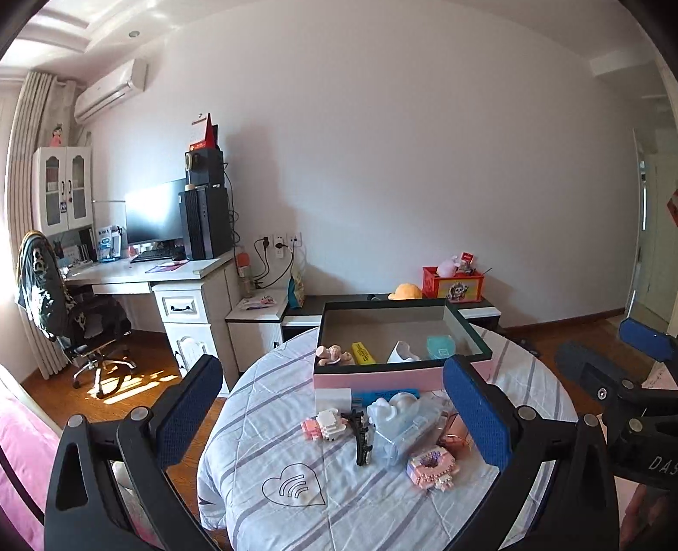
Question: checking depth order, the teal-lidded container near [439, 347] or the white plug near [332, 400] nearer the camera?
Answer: white plug

